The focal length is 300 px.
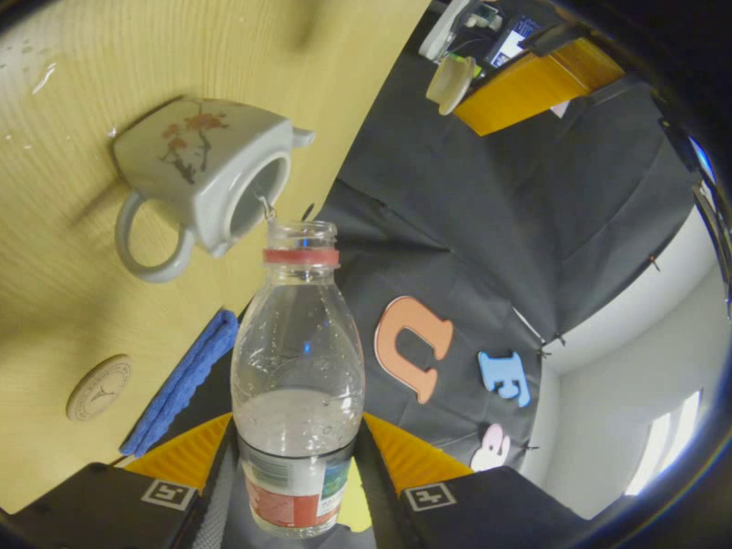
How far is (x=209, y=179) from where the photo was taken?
0.072 meters

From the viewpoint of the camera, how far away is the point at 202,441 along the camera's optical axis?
0.285ft

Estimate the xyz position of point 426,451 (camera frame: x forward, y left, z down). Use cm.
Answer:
(9.5, -2.9, 7.8)

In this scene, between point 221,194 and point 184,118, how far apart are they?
0.145 feet

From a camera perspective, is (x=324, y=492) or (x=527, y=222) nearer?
(x=324, y=492)

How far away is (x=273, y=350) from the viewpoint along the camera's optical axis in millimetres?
95

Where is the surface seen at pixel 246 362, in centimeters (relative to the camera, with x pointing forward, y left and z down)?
(9.6, 4.3, 3.7)

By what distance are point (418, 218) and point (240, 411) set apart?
1.056 metres

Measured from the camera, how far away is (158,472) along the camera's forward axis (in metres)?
0.057

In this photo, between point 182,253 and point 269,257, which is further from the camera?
point 269,257

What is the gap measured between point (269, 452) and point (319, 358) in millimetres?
50

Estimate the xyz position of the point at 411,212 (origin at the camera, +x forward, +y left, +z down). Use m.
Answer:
(1.062, -0.174, -0.259)

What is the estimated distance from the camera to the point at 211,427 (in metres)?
0.101

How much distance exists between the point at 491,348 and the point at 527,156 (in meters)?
0.925

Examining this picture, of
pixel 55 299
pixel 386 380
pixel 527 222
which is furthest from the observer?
pixel 527 222

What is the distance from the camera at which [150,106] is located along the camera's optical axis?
0.257 ft

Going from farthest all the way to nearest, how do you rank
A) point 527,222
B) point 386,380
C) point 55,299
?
1. point 527,222
2. point 386,380
3. point 55,299

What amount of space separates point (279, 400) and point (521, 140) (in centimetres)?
135.8

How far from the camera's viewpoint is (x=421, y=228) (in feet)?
3.644

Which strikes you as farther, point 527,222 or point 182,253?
point 527,222

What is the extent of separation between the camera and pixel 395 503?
62mm

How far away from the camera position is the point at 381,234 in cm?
102.9

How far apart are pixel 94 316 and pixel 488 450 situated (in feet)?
3.945
